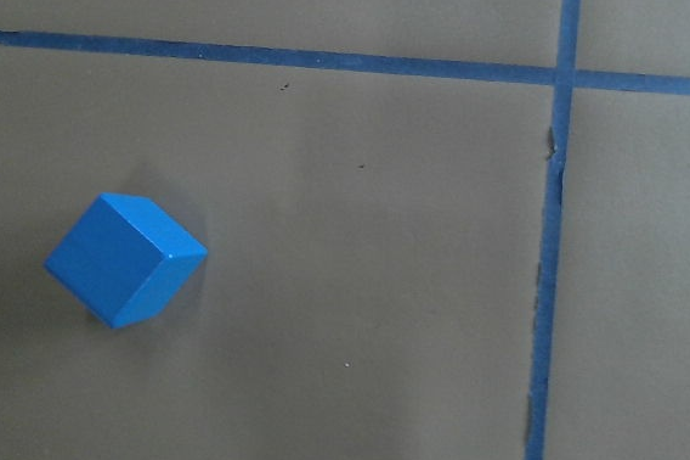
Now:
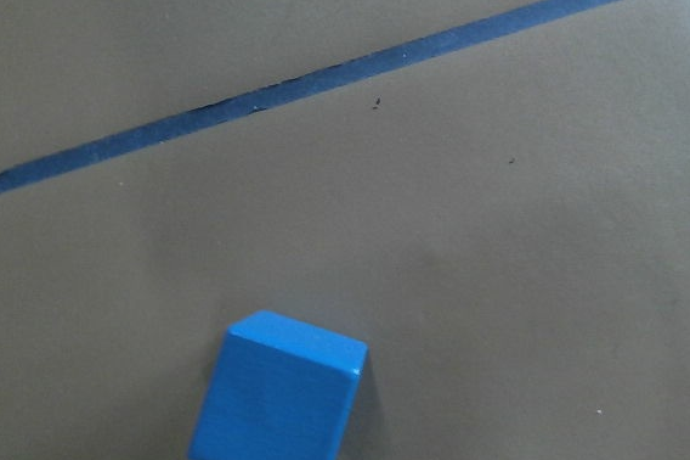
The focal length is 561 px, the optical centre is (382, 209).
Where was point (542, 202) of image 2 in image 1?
[370, 204]
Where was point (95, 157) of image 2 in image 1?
[80, 46]
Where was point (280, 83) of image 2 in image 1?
[224, 44]
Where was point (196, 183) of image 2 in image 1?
[139, 92]
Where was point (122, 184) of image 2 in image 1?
[90, 72]
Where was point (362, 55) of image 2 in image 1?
[289, 48]
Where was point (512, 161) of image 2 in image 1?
[361, 166]
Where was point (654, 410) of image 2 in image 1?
[385, 381]
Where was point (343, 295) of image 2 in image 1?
[207, 211]
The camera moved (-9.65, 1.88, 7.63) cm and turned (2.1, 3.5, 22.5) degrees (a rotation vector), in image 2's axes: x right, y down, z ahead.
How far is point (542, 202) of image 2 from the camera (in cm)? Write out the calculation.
Same point in image 1: (370, 204)
Lens distortion: small
With the camera's turn undone = (370, 204) rotated by (-2.1, -3.5, -22.5) degrees = (339, 236)
Parallax in x = 339 - 542 = -203 px
Pixels from centre = 339 - 382 = -43 px
Depth = (focal length * move right - pixels from centre * move ahead) / parallax = (561 * (-9.65) - (-43) * 7.63) / (-203) = (-5413.65 - (-328.09)) / (-203) = -5085.56 / (-203) = 25.1 cm
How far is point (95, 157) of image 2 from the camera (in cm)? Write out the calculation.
Same point in image 1: (80, 46)
Lens distortion: small
With the camera's turn undone = (80, 46) rotated by (-2.1, -3.5, -22.5) degrees = (0, 200)
Parallax in x = 0 - 95 = -95 px
Pixels from centre = 0 - 382 = -382 px
Depth = (focal length * move right - pixels from centre * move ahead) / parallax = (561 * (-9.65) - (-382) * 7.63) / (-95) = (-5413.65 - (-2914.66)) / (-95) = -2498.99 / (-95) = 26.3 cm
